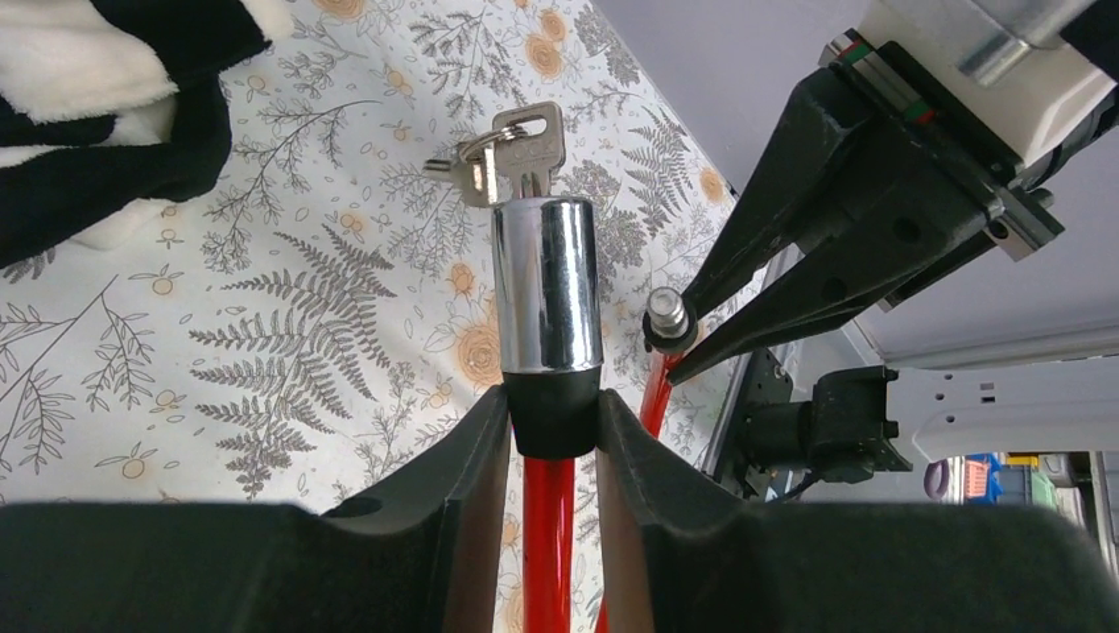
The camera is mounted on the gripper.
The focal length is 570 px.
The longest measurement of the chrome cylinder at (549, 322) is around 3.8 cm.
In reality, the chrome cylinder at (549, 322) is 2.2 cm wide.
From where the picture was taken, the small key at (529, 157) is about 16.2 cm away.
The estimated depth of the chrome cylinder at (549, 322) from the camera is 12.4 cm.
